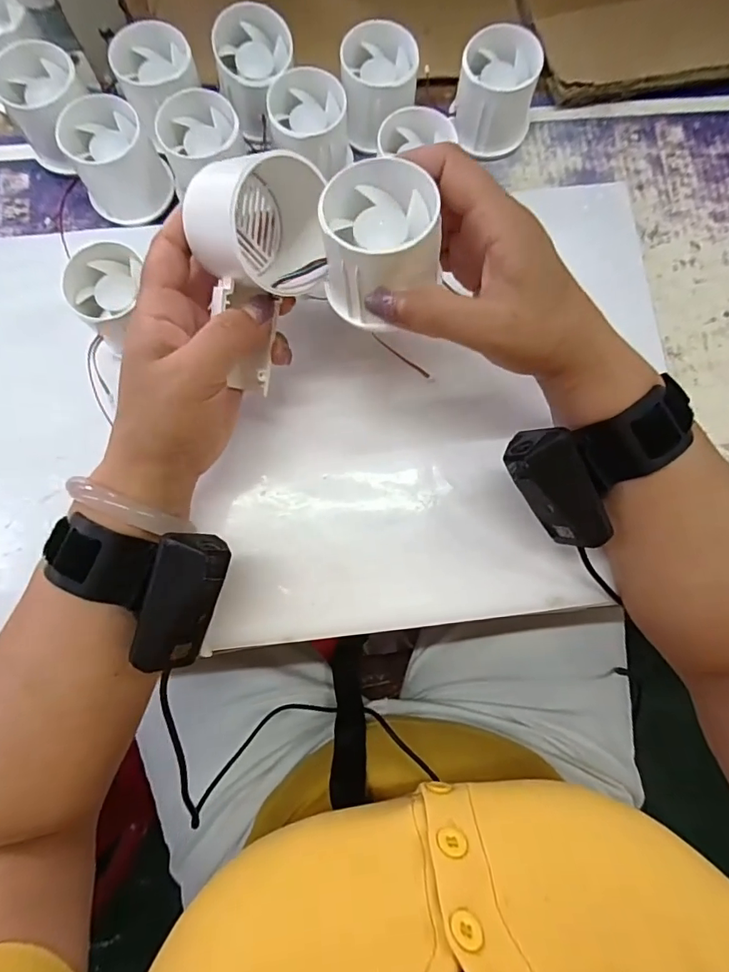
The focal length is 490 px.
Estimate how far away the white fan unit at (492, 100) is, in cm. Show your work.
Opposite edges: (511, 23), (479, 159)
Actual span: about 9.7 cm
Span in pixels = sqrt((511 - 479)^2 + (159 - 23)^2) = 140 px
Distance from the camera = focal length * actual span / span in pixels = 490 * 9.7 / 140 = 34.0 cm
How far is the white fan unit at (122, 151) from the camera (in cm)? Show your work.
Opposite edges: (80, 96), (152, 222)
Actual span: about 9.6 cm
Span in pixels = sqrt((152 - 80)^2 + (222 - 96)^2) = 145 px
Distance from the camera = focal length * actual span / span in pixels = 490 * 9.6 / 145 = 32.4 cm
